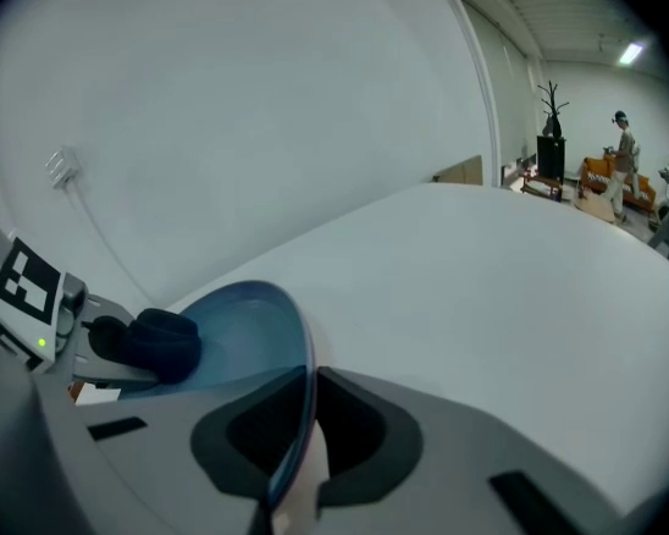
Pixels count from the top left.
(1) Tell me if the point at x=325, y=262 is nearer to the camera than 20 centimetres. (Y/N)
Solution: N
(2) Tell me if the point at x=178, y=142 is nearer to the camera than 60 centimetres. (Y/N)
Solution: Y
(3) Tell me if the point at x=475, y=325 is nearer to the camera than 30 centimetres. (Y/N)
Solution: Y
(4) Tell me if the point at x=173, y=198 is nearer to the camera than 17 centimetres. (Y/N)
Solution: N
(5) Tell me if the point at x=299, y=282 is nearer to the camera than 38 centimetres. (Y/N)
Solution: Y
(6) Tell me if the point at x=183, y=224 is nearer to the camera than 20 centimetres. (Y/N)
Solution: N
